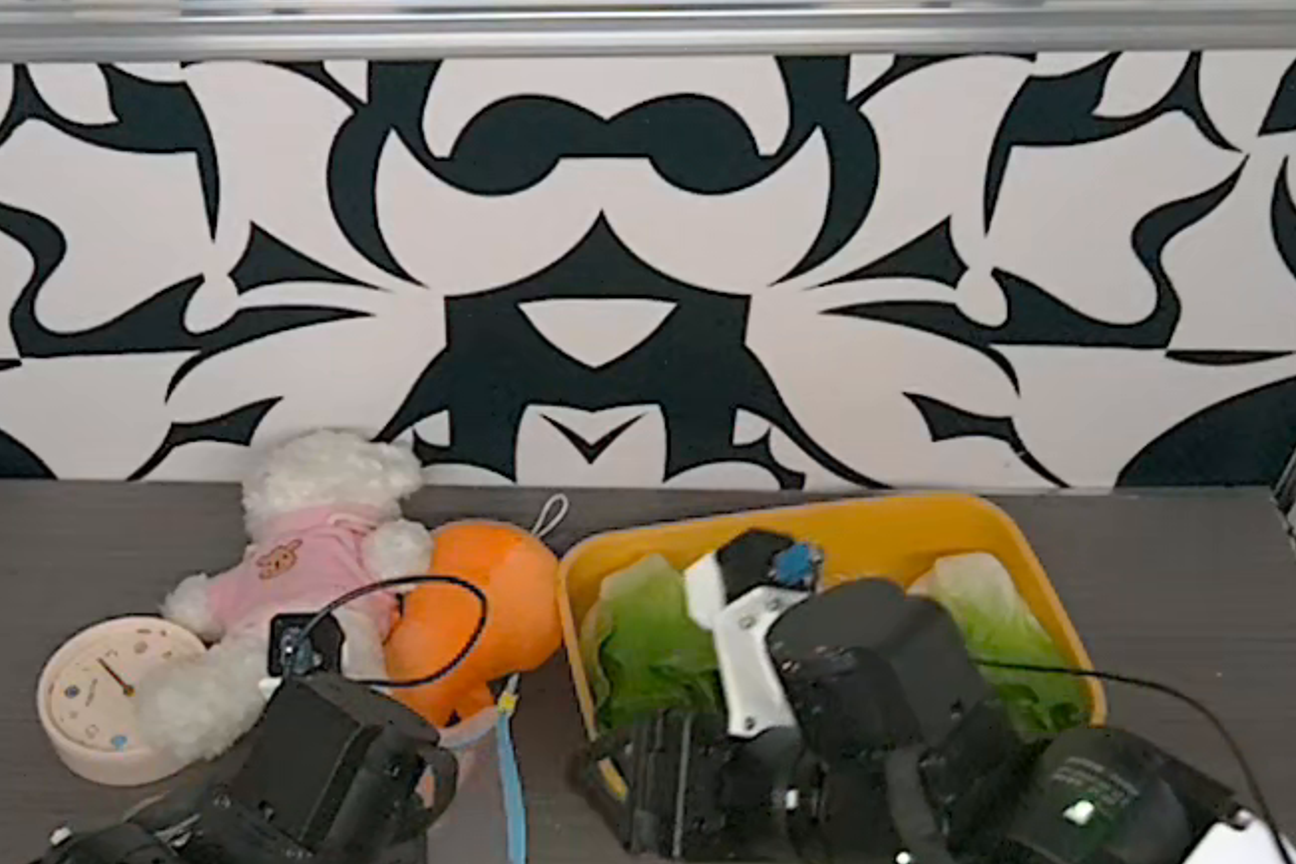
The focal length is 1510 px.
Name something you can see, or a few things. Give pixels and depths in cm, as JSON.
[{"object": "small pink alarm clock", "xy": [90, 721], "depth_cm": 105.1}]
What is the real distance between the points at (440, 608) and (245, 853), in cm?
53.0
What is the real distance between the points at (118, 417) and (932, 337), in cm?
64.7
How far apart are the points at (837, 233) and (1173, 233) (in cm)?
24.7
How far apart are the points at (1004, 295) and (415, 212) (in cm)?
45.1
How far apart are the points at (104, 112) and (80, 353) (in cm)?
21.8
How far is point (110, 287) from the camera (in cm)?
111.9
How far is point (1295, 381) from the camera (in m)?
1.199
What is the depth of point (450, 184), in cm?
106.8
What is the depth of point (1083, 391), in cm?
120.6
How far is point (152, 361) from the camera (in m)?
1.155
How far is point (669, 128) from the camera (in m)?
1.023
